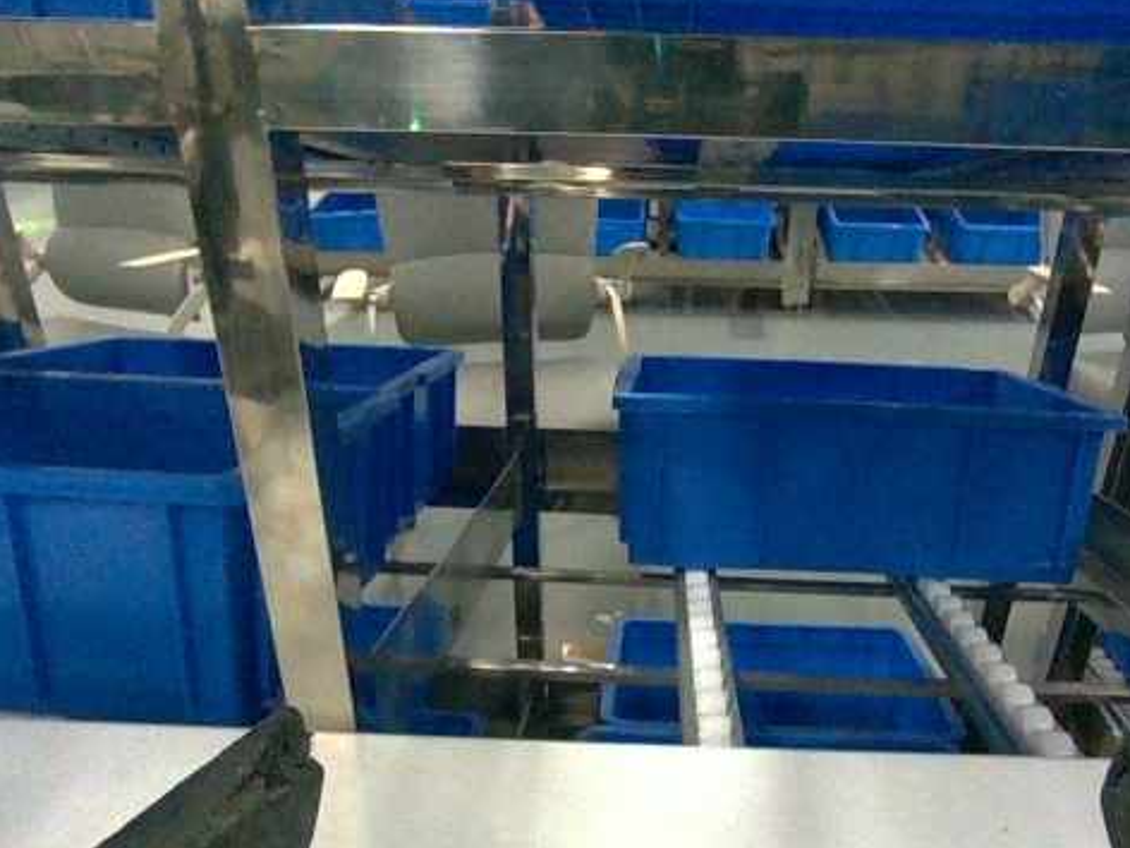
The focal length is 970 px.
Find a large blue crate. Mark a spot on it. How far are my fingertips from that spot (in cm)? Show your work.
Where the fingertips would meet: pixel (716, 739), depth ≈ 10.1 cm
Large blue crate: pixel (1006, 475), depth ≈ 90.0 cm
Ahead = object depth − fingertip depth = 90.0 − 10.1 = 79.9 cm
Right of the fingertips ≈ 34.2 cm
Down from the fingertips ≈ -6.6 cm
Distance = √(ahead² + right² + down²) = √(79.9² + 34.2² + (-6.6)²) = 87.2 cm
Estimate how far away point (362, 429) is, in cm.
75.6
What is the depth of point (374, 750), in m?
0.509
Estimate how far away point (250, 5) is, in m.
0.361
